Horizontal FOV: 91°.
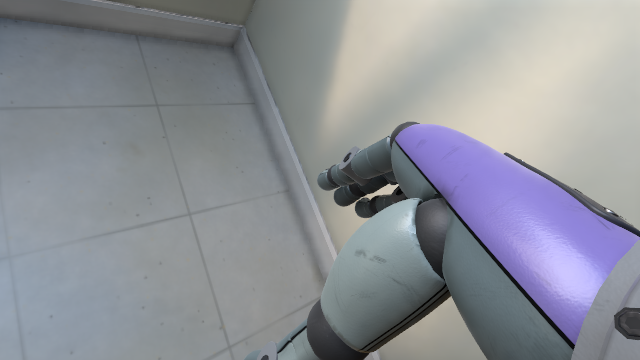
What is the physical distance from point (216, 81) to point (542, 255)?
1.188m

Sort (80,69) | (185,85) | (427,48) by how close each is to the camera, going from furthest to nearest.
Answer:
(185,85)
(80,69)
(427,48)

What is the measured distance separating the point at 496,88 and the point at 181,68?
948mm

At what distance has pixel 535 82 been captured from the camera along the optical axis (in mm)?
509

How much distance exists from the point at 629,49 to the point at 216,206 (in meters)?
0.904

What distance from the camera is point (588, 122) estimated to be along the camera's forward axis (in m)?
0.466

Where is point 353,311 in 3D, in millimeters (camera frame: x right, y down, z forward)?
(9, 36, 87)

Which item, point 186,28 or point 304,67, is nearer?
point 304,67

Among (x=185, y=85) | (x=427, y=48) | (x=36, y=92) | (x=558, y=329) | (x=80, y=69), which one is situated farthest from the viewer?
(x=185, y=85)

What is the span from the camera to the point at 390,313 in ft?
0.271

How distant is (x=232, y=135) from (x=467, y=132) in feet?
2.396

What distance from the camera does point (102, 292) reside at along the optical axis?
27.08 inches

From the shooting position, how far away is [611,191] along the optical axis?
45.8cm

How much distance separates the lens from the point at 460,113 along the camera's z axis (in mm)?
608

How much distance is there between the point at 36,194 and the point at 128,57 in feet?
1.610

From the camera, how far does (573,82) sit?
1.551 ft

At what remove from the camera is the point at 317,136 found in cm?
94.3

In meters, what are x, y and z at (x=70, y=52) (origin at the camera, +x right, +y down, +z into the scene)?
(-0.696, -0.356, 0.878)

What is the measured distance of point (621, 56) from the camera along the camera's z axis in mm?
430

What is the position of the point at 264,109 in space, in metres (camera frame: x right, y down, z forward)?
(-0.198, -0.251, 1.121)

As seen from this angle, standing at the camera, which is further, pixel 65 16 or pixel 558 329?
pixel 65 16

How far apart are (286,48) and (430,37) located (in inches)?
19.94
